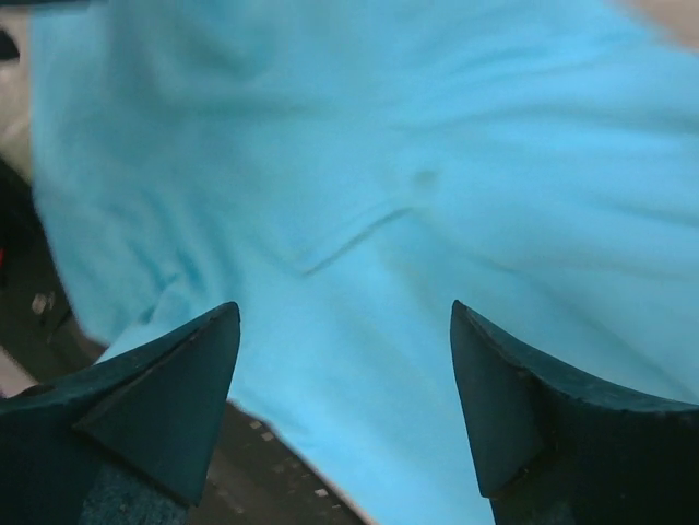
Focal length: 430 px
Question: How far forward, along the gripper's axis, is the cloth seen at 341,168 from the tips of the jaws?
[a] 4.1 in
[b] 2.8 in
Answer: [a]

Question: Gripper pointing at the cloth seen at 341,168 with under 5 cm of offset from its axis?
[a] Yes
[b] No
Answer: [a]

